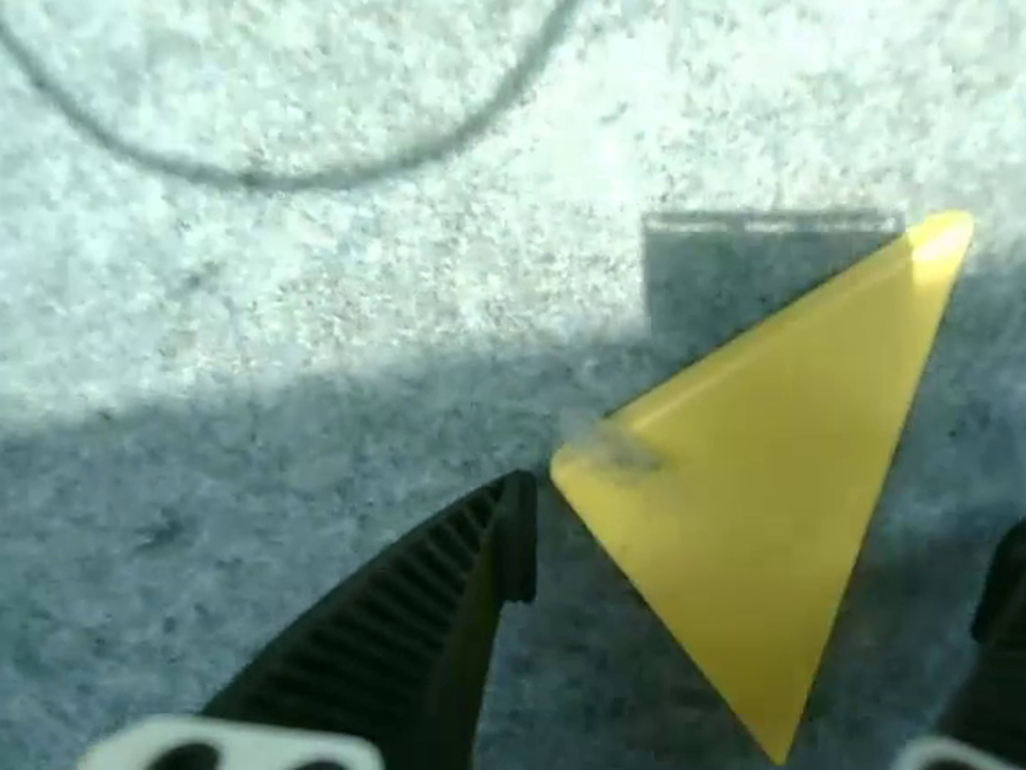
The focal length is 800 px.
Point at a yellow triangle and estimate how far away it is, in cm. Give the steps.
Location: (736, 531)
Endpoints: (631, 402), (878, 490)
Size in pixels = √((878 − 631)² + (490 − 402)²) = 262 px
Actual size ≈ 3.8 cm
Depth = focal length × actual size / size in pixels = 800 × 3.8 / 262 = 11.6 cm
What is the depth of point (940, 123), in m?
0.113
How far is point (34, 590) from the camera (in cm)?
14.6
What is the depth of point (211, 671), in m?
0.150
